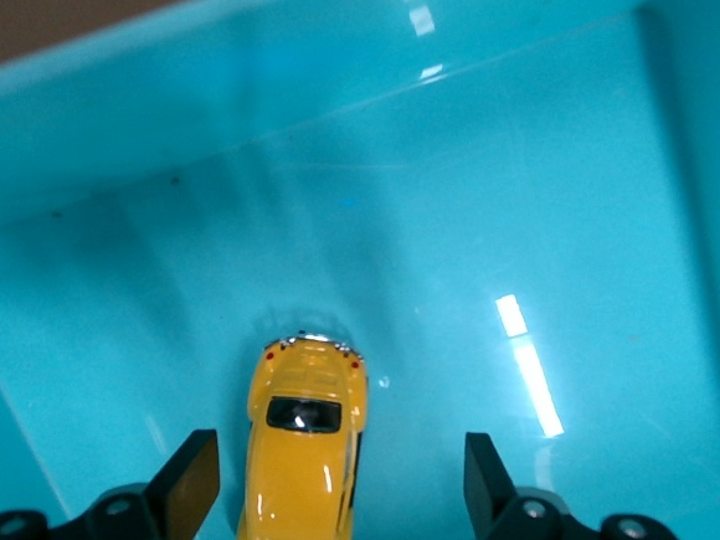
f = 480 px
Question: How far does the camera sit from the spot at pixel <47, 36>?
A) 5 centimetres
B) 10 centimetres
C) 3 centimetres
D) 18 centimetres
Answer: D) 18 centimetres

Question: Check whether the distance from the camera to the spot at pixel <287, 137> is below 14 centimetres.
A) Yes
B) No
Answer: B) No

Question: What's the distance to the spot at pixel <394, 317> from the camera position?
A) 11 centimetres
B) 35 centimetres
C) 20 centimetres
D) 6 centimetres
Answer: C) 20 centimetres

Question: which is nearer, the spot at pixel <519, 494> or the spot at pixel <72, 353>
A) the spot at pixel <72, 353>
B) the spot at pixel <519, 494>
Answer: B) the spot at pixel <519, 494>

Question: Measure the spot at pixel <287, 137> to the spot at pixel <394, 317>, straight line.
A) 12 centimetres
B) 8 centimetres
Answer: B) 8 centimetres

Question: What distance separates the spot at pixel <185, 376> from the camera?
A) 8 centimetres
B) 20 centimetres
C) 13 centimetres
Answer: B) 20 centimetres

